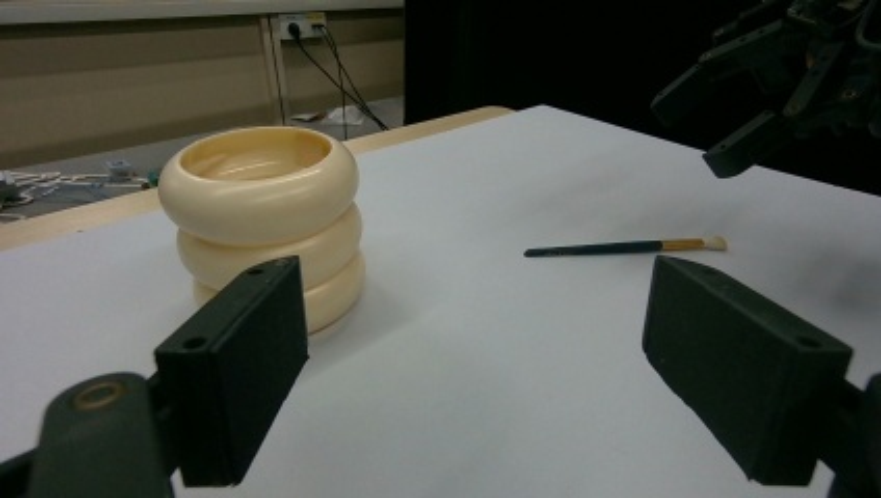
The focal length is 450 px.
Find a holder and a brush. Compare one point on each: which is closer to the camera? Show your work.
Holder: at (258, 223), depth ≈ 21.4 cm
Brush: at (624, 247), depth ≈ 35.6 cm
Comparison: 21.4 < 35.6
Closer to the camera: holder
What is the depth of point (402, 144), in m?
0.546
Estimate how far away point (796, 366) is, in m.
0.065
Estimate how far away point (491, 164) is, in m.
0.504
